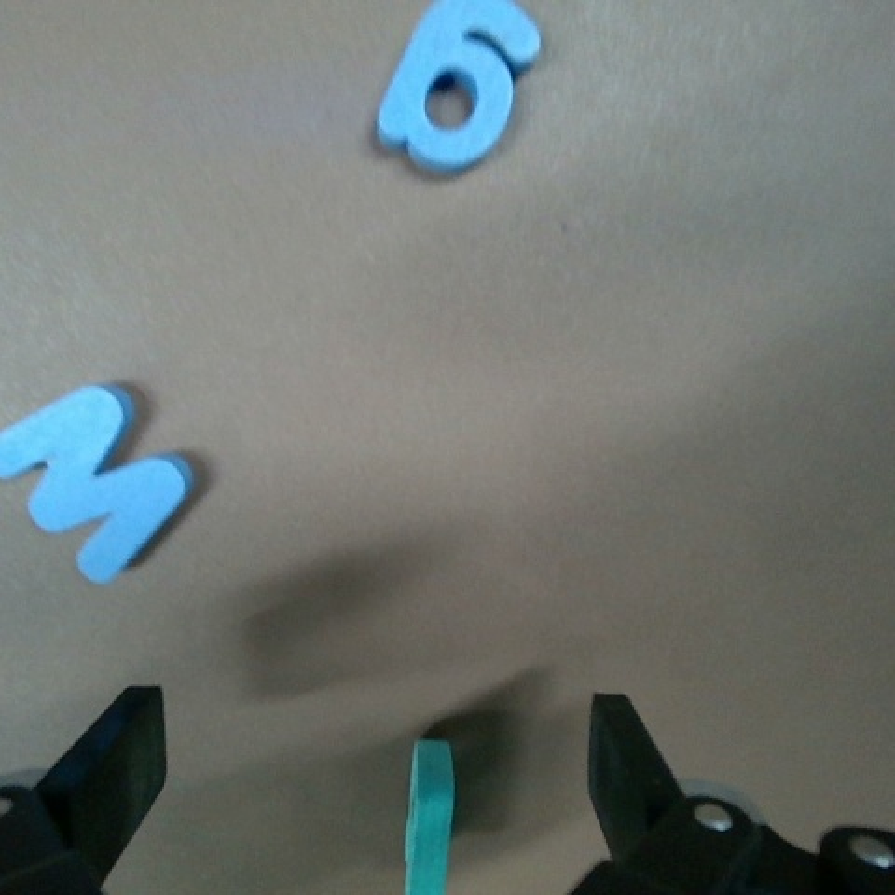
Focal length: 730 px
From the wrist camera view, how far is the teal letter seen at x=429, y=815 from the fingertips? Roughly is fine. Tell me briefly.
2 cm, roughly.

